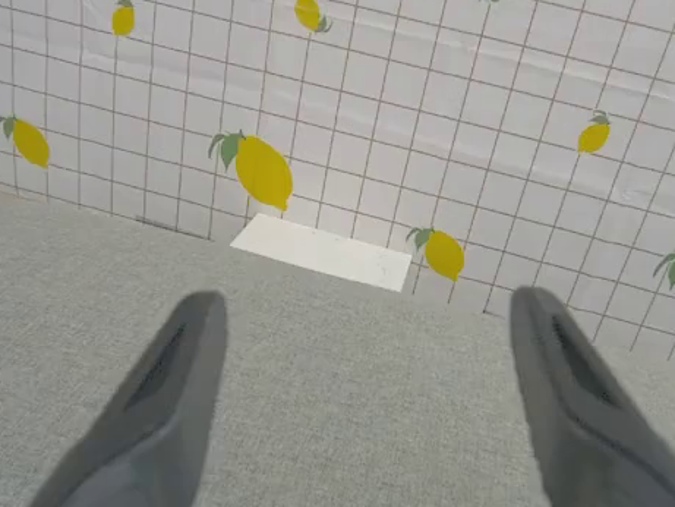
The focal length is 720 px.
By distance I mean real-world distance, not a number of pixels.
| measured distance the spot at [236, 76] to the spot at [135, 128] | 171 mm |
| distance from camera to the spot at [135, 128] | 988 mm |
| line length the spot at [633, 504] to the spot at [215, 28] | 887 mm |
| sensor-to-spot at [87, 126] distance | 1006 mm |
